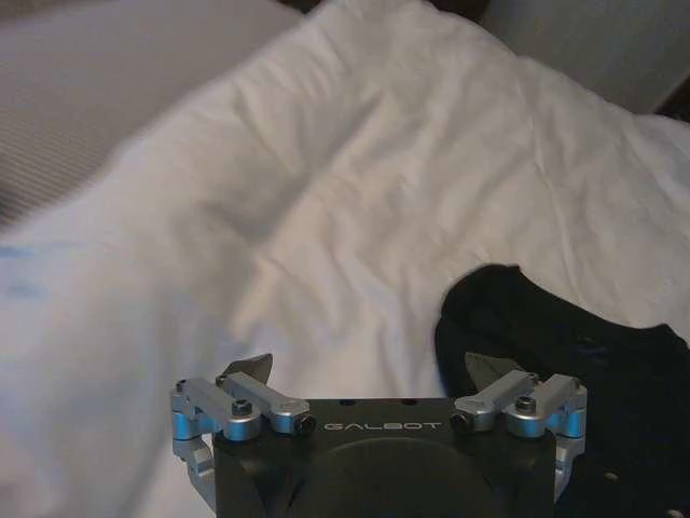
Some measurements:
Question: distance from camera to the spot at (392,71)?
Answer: 737 mm

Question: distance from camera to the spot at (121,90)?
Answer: 702 mm

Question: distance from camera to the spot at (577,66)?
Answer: 2967 mm

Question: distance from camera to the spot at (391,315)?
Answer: 346 mm

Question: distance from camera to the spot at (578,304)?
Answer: 461 mm

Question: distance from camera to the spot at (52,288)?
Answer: 221 mm

